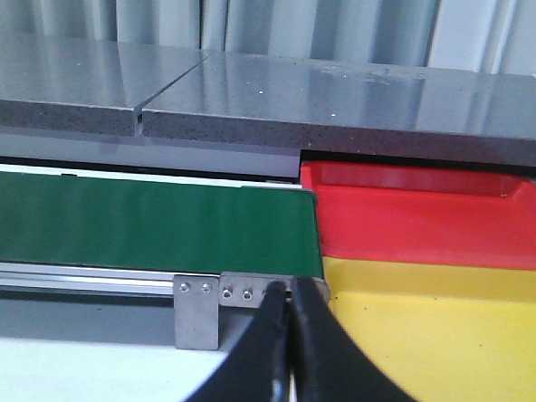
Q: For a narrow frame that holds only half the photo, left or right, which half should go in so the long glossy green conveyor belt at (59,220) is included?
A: left
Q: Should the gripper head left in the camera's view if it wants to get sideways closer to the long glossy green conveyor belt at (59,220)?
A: yes
